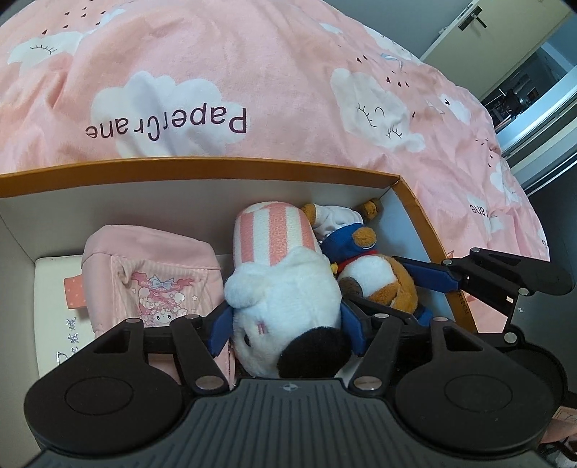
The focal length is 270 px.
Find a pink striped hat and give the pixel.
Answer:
(277,234)

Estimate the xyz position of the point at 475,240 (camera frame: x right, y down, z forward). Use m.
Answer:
(0.192, -0.002, 0.234)

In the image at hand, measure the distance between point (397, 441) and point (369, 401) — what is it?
0.014m

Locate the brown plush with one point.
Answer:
(371, 266)

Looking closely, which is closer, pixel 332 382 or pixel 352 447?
pixel 352 447

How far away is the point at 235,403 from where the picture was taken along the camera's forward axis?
0.054 meters

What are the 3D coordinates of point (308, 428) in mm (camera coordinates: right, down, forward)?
(3, 40, 47)

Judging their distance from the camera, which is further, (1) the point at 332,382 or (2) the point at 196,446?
(1) the point at 332,382

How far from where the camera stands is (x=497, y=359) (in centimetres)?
5.8

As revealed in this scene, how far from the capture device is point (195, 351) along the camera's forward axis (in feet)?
0.246

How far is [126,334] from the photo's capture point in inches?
2.98

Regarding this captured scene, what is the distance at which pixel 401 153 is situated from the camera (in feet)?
0.777

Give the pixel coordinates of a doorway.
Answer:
(534, 72)

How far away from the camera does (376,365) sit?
0.219ft

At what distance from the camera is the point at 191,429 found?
0.146 ft

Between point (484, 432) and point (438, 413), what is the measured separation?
0.013 meters

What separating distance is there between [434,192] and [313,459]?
0.252m

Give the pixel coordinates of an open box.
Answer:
(202, 166)

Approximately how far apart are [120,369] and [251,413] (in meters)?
0.040

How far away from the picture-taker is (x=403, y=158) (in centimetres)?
23.6
